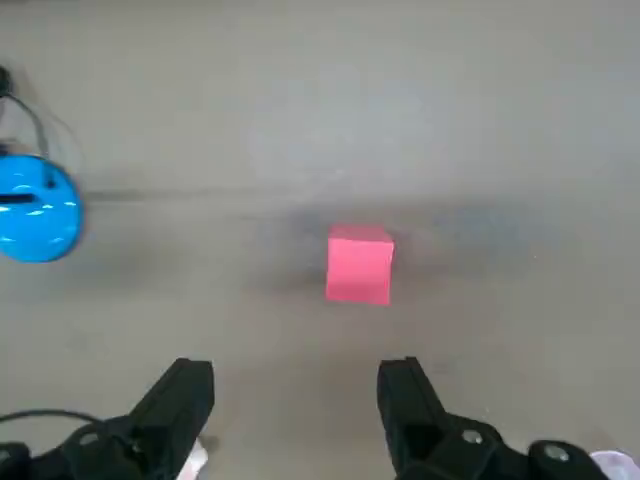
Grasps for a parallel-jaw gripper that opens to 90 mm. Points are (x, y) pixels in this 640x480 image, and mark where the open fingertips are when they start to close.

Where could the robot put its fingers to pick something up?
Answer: [[318, 263], [398, 266]]

